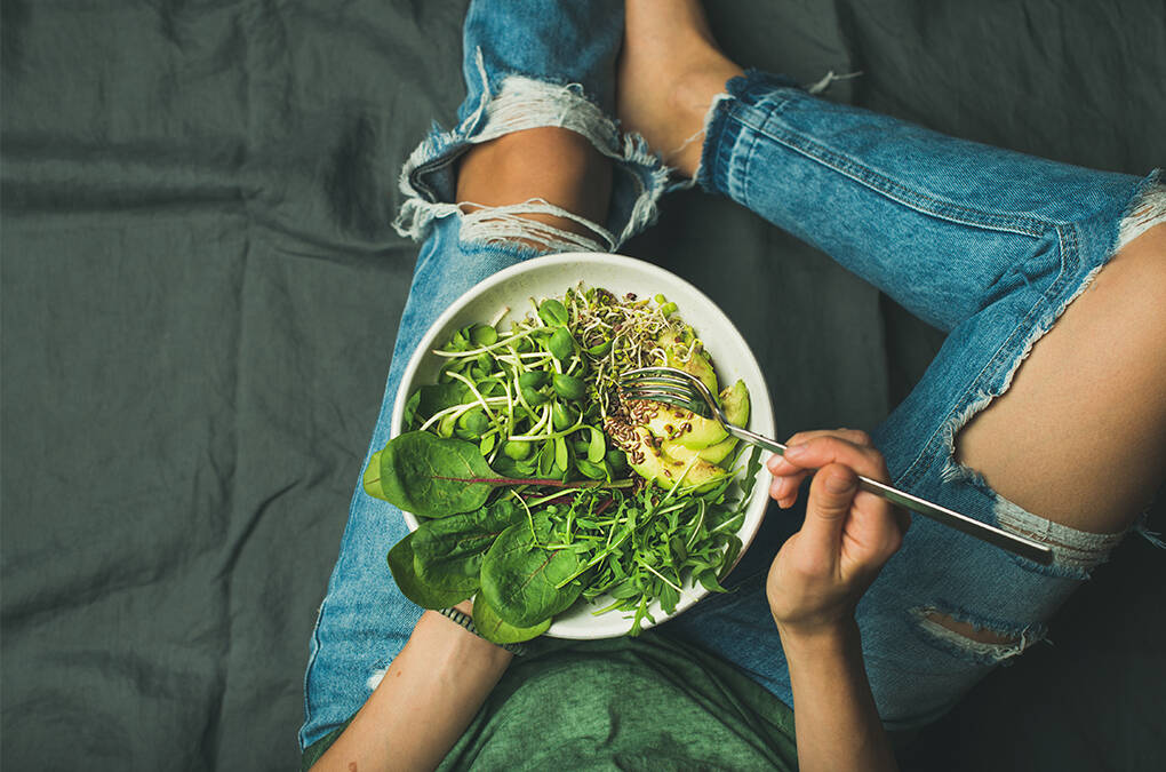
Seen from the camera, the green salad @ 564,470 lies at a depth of 18.0 in.
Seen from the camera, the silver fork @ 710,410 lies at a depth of 18.3 in.
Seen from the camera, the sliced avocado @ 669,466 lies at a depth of 18.4 in.
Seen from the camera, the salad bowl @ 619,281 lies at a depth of 19.6 in.
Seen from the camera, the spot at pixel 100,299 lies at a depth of 27.2 in.
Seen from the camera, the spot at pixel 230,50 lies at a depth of 28.1 in.
